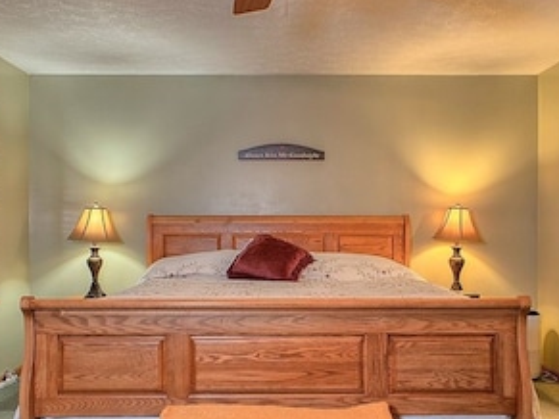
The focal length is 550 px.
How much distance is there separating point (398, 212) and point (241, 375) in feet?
8.12

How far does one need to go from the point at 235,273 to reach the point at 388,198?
1437mm

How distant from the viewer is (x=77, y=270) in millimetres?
4298

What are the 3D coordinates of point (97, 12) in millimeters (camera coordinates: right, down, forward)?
(-1009, -1082, 3089)

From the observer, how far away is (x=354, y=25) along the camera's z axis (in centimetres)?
328

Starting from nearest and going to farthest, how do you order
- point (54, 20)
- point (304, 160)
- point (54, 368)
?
point (54, 368) → point (54, 20) → point (304, 160)

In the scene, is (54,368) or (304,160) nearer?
(54,368)

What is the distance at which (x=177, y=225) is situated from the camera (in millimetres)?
4174

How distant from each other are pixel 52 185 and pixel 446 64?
10.3 feet

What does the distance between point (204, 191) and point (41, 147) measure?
4.39 feet

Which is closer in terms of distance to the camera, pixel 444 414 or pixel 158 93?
pixel 444 414

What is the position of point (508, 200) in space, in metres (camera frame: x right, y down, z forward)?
(1.79, -0.06, 4.29)

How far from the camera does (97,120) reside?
14.1 feet

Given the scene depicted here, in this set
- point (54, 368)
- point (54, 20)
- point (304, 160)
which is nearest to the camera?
point (54, 368)

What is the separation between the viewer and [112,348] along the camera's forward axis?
2.10 meters

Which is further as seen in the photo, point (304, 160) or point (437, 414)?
point (304, 160)

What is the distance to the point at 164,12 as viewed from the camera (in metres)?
3.09

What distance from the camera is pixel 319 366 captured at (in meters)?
2.14

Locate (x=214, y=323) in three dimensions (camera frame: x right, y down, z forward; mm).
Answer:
(-256, 452, 2129)

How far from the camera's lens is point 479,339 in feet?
7.02

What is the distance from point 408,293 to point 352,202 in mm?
1523

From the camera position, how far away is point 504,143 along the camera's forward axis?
4301mm

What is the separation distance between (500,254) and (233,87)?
245 cm
